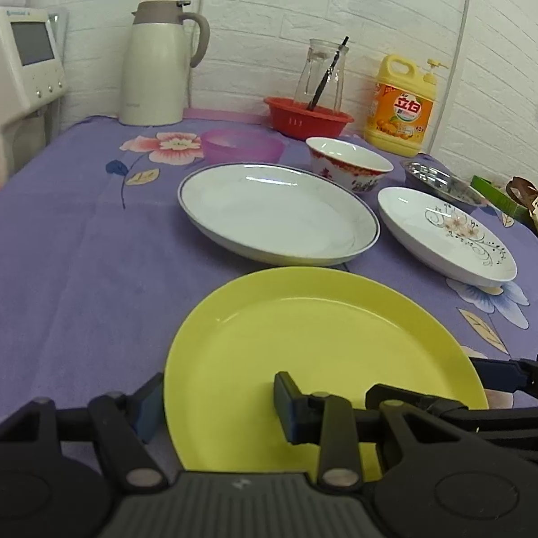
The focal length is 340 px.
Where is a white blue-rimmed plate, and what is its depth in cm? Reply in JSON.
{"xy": [278, 211], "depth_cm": 30.7}
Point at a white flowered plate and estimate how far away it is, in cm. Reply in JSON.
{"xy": [445, 234], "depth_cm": 34.9}
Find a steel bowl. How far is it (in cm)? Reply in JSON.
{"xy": [440, 180], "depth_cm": 43.3}
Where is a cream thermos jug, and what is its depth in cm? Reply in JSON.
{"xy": [157, 63], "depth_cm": 47.2}
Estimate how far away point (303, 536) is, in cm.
4.4
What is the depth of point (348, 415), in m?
0.091
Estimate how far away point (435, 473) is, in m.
0.053
